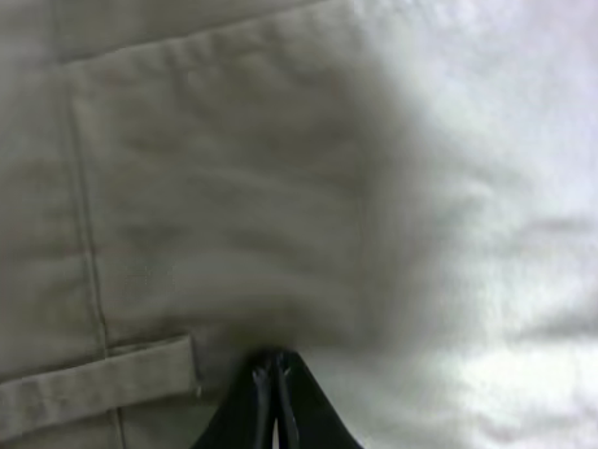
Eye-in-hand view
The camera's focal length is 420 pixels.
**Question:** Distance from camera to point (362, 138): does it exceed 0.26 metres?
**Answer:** no

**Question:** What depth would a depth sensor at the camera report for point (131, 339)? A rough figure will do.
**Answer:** 0.10 metres

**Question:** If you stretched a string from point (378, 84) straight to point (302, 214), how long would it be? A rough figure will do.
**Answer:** 0.04 metres

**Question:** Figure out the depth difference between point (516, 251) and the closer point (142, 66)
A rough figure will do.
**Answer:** 0.02 metres

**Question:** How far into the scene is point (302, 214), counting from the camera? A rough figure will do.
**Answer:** 0.11 metres

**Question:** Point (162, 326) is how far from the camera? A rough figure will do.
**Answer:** 0.10 metres

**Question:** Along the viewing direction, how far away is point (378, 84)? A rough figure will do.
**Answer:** 0.11 metres

